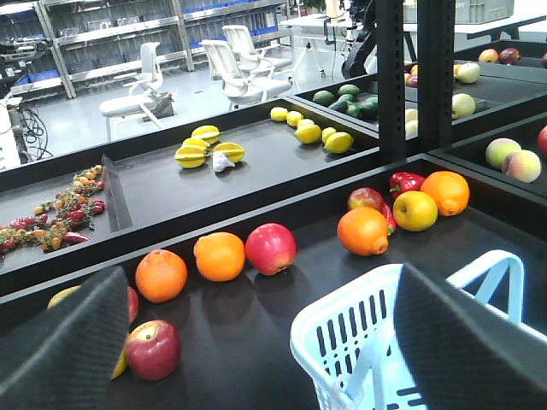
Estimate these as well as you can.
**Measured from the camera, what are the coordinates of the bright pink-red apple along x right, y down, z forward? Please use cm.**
(1.1, 10.6, 75.3)

